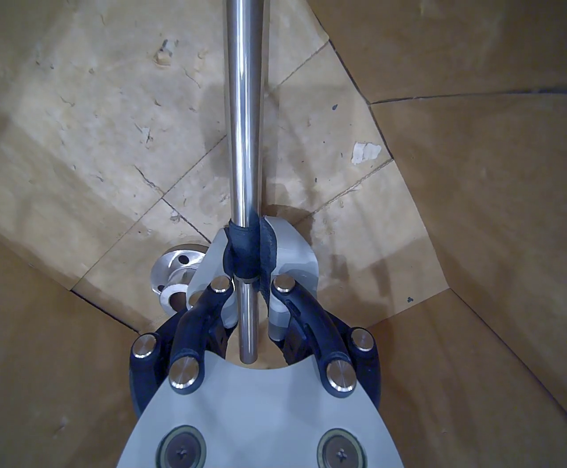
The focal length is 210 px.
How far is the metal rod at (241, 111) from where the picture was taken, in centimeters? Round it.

Approximately 8 cm.

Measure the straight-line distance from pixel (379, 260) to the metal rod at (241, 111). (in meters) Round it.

Approximately 0.12 m.

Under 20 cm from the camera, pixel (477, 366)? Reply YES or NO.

YES.

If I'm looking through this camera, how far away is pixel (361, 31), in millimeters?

Approximately 62 mm.

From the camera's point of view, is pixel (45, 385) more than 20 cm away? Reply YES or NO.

NO.

